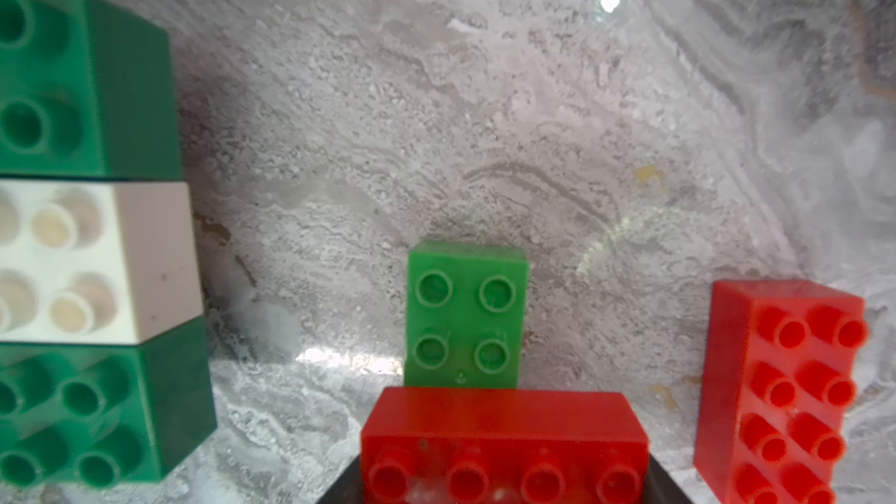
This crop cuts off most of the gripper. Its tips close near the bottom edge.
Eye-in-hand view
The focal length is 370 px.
### Sideways and up-down adjustment to point the claw at the small green brick at [99, 416]?
left: 8.3 centimeters, up: 2.7 centimeters

### What is the distance that the fingertips are from the red two-by-four brick at [503, 475]?
approx. 2.0 centimeters

### Depth estimate for the small green brick at [99, 416], please.
approx. 7.6 centimeters

